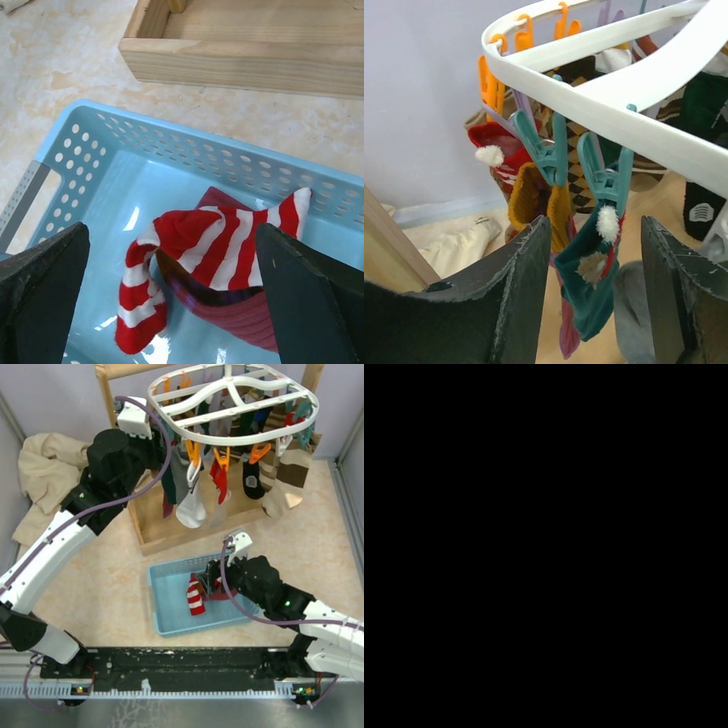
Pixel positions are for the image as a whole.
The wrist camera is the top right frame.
How much distance separates the camera from point <370, 92>? Tell me briefly. 480 millimetres, roughly.
hey which is further back, point <648, 196> or point <676, 316>
Answer in a sentence. Point <648, 196>, it's more distant.
is point <686, 273> further away than 50 millimetres from cam yes
How far is it from point <593, 349> over to point <529, 227>? Tell me briefly. Straight line: 440 millimetres.
How far away from the viewer does point <653, 226> sit? Answer in a sentence. That's 123 millimetres.
Which is at a greater distance from the camera, point <529, 227> or point <593, 349>? Answer in a sentence. Point <593, 349> sits farther back.
How far would I have to move to get from point <370, 92> to point <653, 226> in a straight line? Tell me briefly. Straight line: 472 millimetres.
